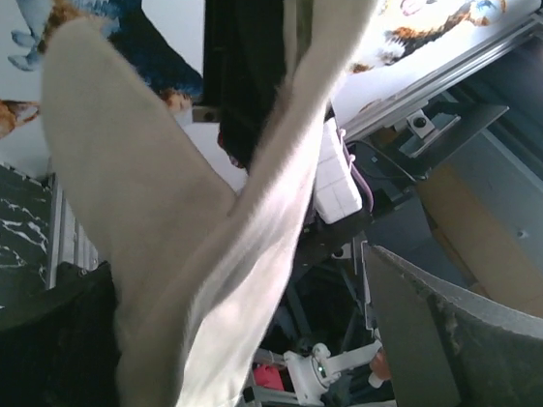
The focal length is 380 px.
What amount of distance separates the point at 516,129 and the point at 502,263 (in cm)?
139.8

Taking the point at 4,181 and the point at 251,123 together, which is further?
the point at 4,181

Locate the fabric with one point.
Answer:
[201, 250]

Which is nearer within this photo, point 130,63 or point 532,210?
point 130,63

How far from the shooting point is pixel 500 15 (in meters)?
0.72

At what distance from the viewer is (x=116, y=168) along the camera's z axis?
0.10 m

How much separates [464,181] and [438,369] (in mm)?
4596

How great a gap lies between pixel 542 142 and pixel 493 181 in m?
0.57

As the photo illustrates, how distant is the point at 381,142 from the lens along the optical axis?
82.9cm

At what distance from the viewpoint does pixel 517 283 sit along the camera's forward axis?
151.80 inches

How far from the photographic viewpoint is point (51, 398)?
0.08 meters

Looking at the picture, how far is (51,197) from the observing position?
0.65m

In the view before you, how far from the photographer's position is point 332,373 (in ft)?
3.83

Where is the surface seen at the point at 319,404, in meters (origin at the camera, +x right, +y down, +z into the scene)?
(0.143, 0.595, 1.114)

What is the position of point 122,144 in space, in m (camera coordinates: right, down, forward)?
(-0.041, -0.016, 0.102)

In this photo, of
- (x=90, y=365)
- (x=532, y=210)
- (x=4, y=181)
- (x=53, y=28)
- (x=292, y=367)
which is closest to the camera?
(x=90, y=365)

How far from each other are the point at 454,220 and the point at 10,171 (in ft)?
14.20

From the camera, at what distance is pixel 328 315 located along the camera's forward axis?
3.24 m
